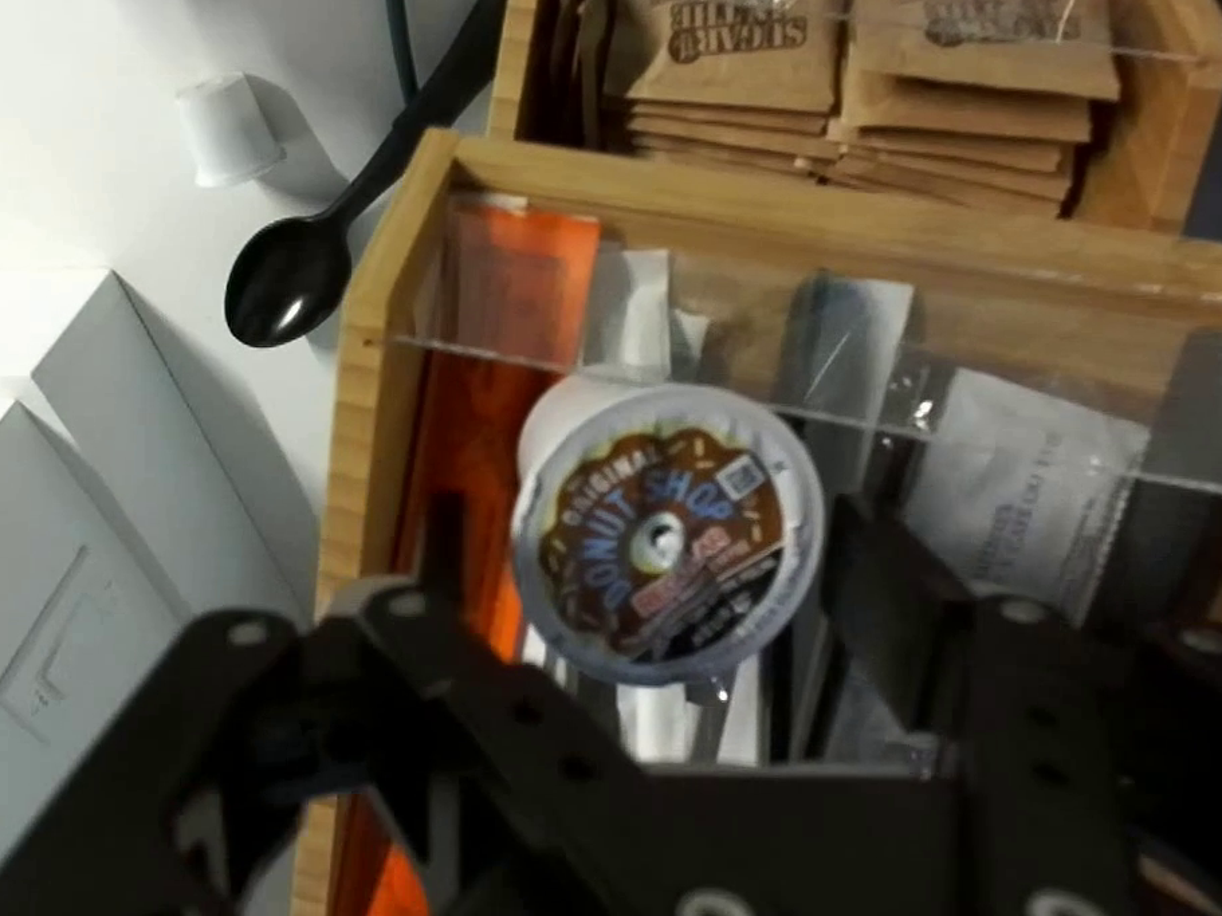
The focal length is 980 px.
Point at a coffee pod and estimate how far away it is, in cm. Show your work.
Position in the image: (670, 495)
Edges: (513, 524), (819, 546)
Size in pixels = √((819 − 513)² + (546 − 524)²) = 307 px
True size ≈ 4.8 cm
Depth = focal length × true size / size in pixels = 980 × 4.8 / 307 = 15.3 cm
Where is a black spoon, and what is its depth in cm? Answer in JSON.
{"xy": [289, 280], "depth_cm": 57.1}
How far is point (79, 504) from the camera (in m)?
0.65
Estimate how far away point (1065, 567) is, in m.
0.19
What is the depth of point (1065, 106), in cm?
24.9
